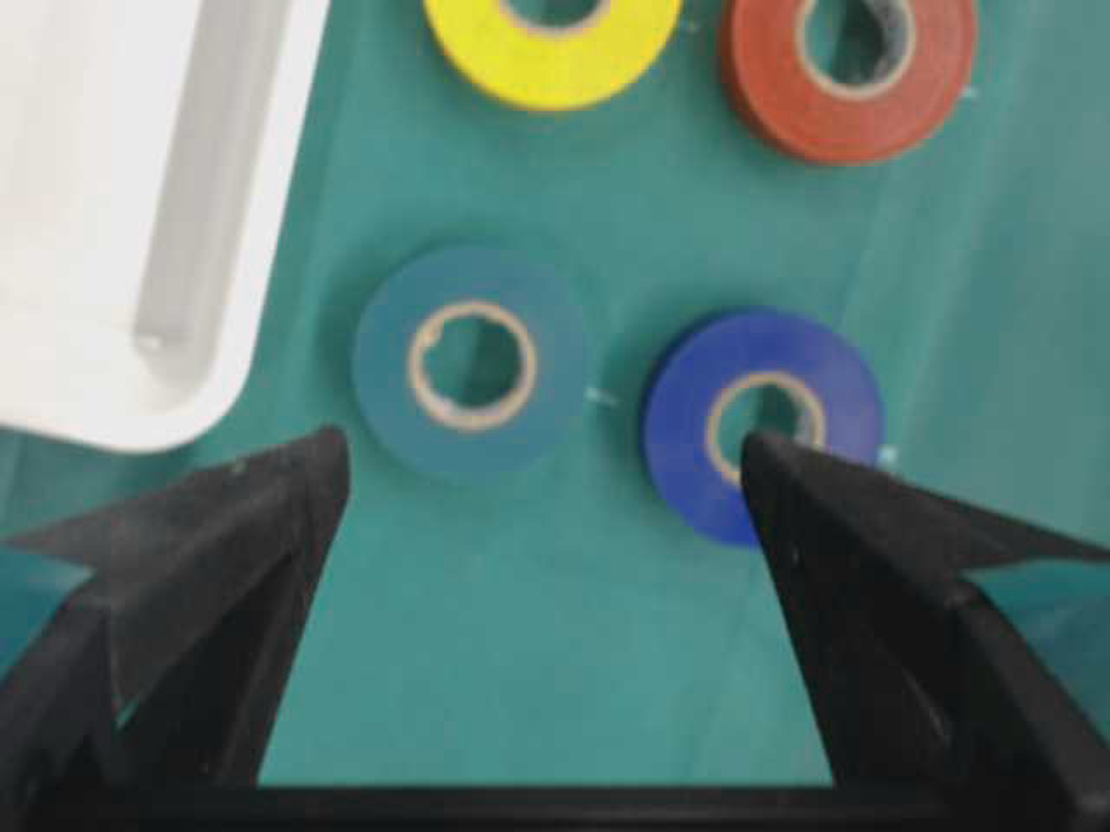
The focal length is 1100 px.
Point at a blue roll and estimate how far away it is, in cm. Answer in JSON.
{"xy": [457, 442], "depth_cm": 33.6}
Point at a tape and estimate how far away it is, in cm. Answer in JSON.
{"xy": [538, 68], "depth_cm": 32.0}
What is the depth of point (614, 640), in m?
0.370
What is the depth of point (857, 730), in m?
0.126
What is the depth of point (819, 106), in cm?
33.1
